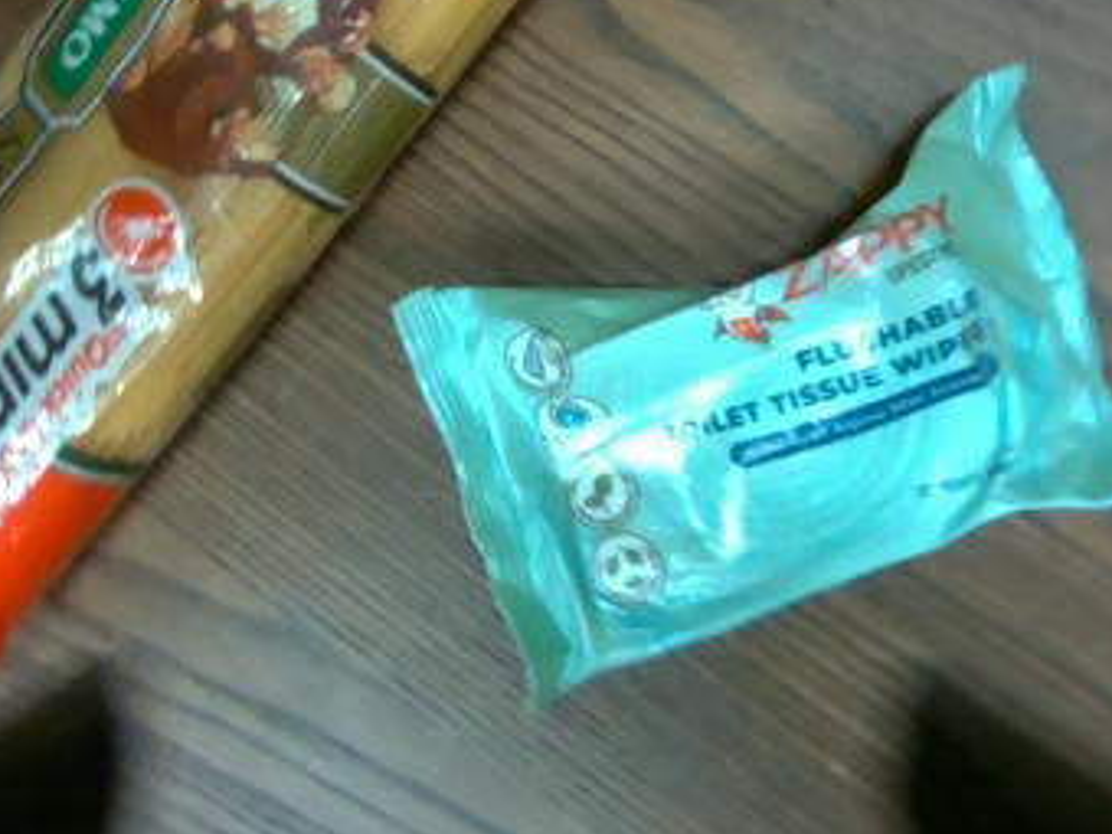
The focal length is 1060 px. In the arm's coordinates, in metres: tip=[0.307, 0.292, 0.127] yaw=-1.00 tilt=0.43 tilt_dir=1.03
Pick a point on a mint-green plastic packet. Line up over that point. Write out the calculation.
Mint-green plastic packet: pixel (724, 446)
Where the gripper would land: (621, 486)
Offset right in the picture ~ 0.018 m
Offset up in the picture ~ 0.008 m
Picture right, in the arm's axes = (cos(yaw), sin(yaw)) = (cos(-1.00), sin(-1.00)) = (0.540, -0.841)
Picture up, in the arm's axes = (-sin(yaw), cos(yaw)) = (0.841, 0.540)
Move = offset right * picture right + offset up * picture up = 0.018 * (0.540, -0.841) + 0.008 * (0.841, 0.540) = (0.016, -0.011) m
Target = tip + move = (0.307, 0.292) + (0.016, -0.011) = (0.323, 0.281) m
Distance to move = sqrt(0.016**2 + (-0.011)**2) = 0.019 m
Lined up before the move (within 0.02 m)? 0.019 < 0.02, so yes
